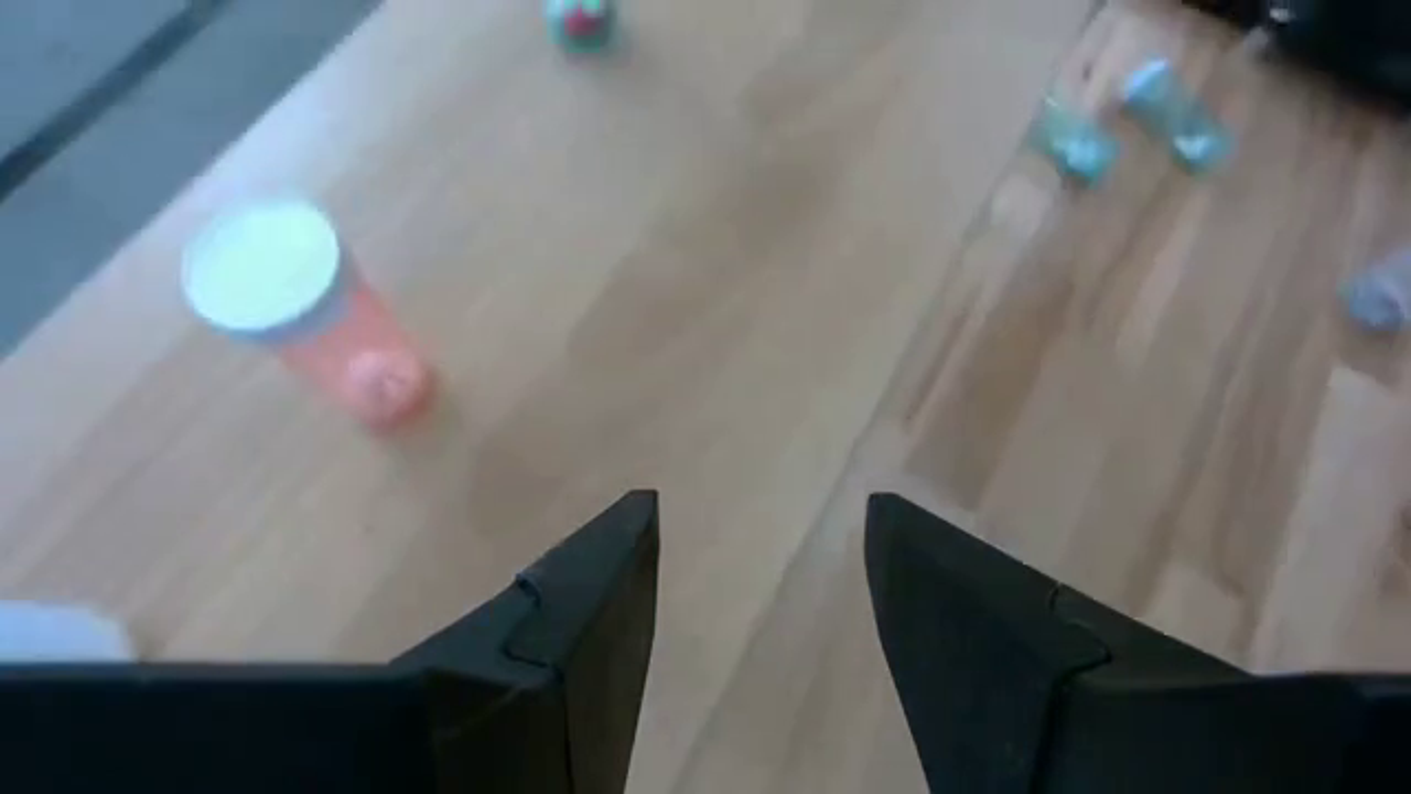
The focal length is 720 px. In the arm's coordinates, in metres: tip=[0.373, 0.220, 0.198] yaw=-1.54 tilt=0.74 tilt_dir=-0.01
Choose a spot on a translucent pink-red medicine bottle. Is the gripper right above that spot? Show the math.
Translucent pink-red medicine bottle: at (276, 287)
Where the gripper would land: (744, 588)
Error right in the image ~ -0.085 m
Error up in the image ~ 0.042 m
Image right, in the arm's axes = (cos(yaw), sin(yaw)) = (cos(-1.54), sin(-1.54)) = (0.031, -1.000)
Image up, in the arm's axes = (-sin(yaw), cos(yaw)) = (1.000, 0.031)
Move = error right * image right + error up * image up = -0.085 * (0.031, -1.000) + 0.042 * (1.000, 0.031) = (0.039, 0.086) m
Target = tip + move = (0.373, 0.220) + (0.039, 0.086) = (0.412, 0.306) m
Length of the move = sqrt(0.039**2 + 0.086**2) = 0.094 m
Lined up (within 0.02 m)? 0.094 >= 0.02, so no
